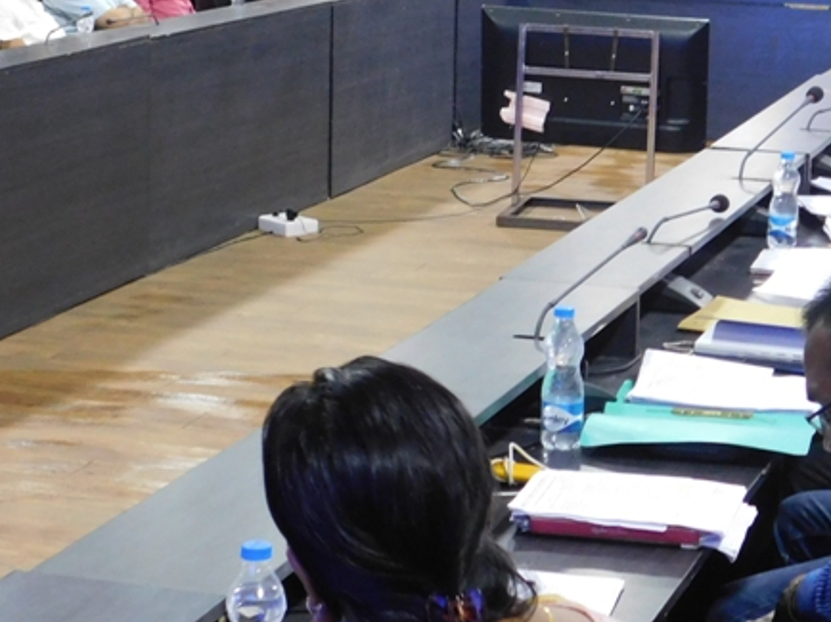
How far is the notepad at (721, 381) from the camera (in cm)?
402.5
